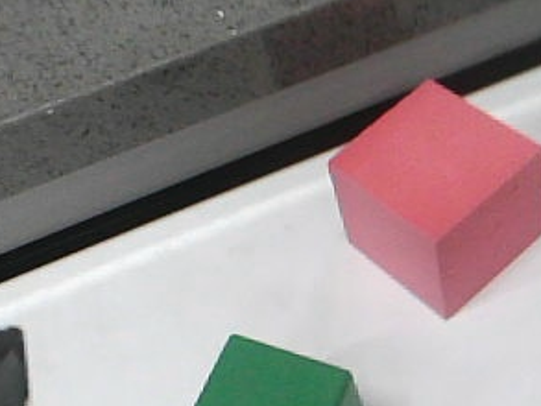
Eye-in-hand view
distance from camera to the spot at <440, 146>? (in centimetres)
35.4 cm.

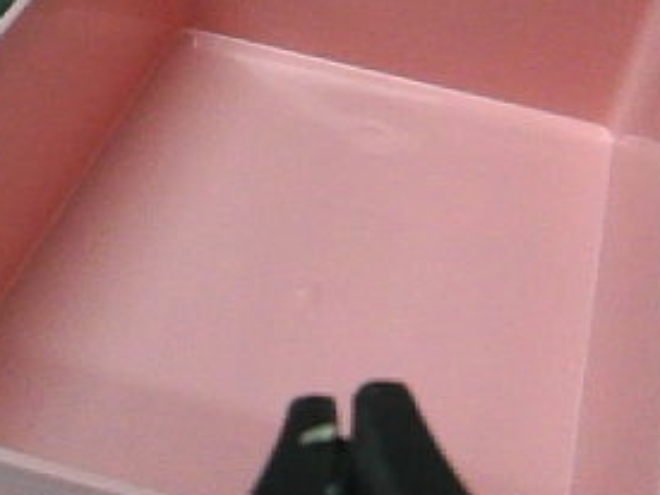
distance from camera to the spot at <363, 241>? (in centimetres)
48.8 cm.

